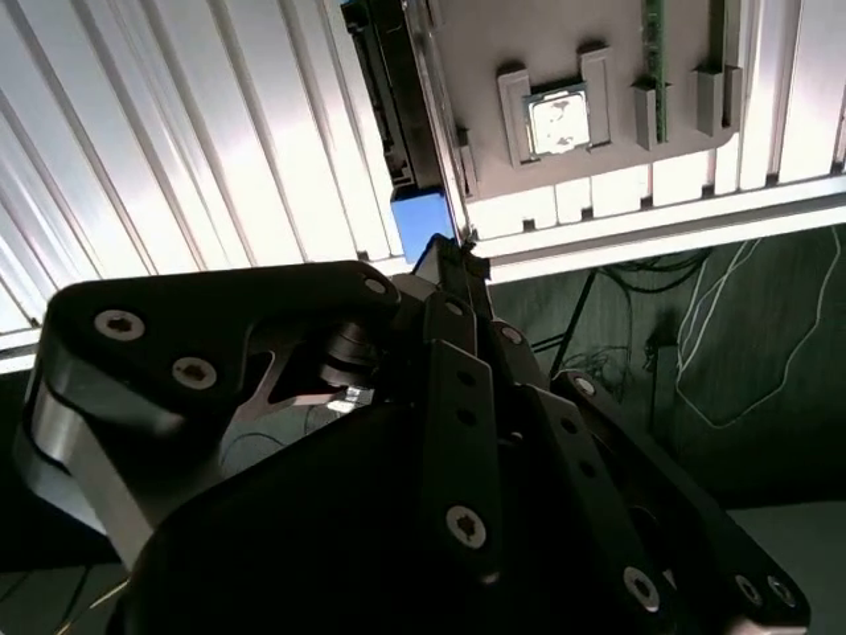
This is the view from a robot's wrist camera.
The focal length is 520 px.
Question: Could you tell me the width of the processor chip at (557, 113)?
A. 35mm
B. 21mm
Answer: A

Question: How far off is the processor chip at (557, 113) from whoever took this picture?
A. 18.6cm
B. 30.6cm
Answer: B

